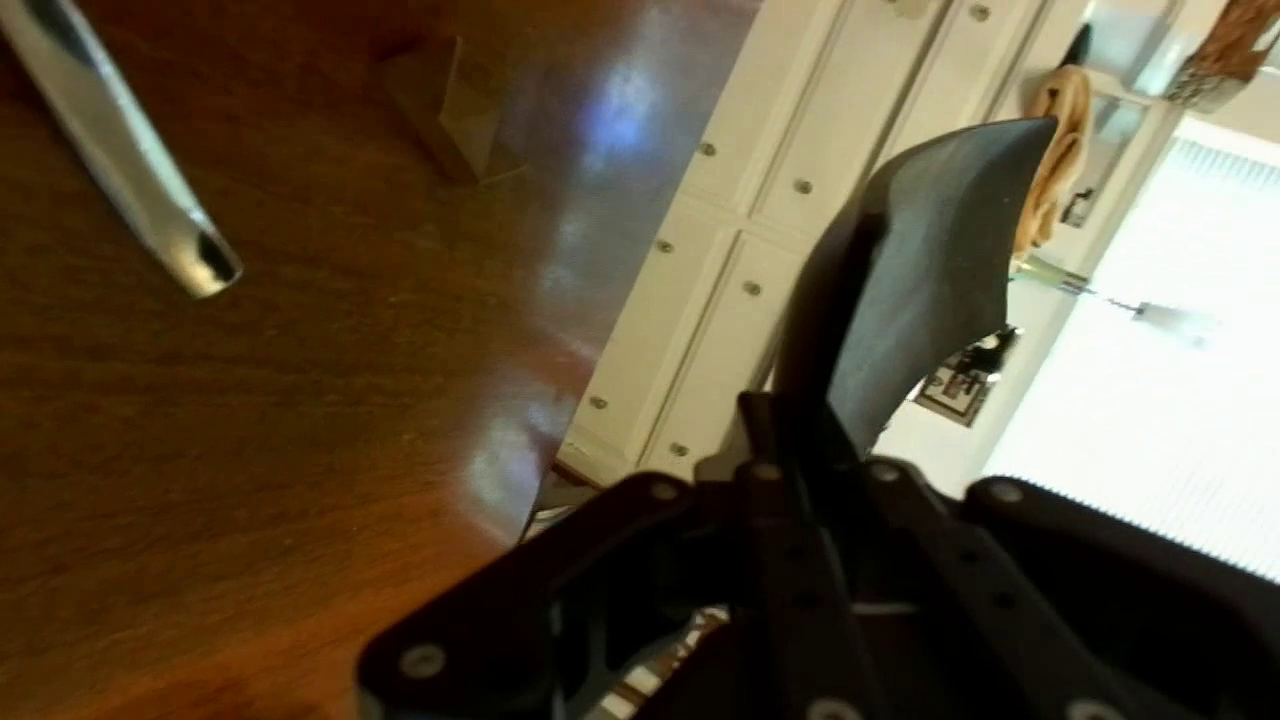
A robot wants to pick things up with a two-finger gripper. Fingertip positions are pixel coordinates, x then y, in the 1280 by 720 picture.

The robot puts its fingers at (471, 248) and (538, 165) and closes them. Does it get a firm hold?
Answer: No

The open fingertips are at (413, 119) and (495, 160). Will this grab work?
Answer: No

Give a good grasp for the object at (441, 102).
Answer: [[409, 170], [485, 73]]

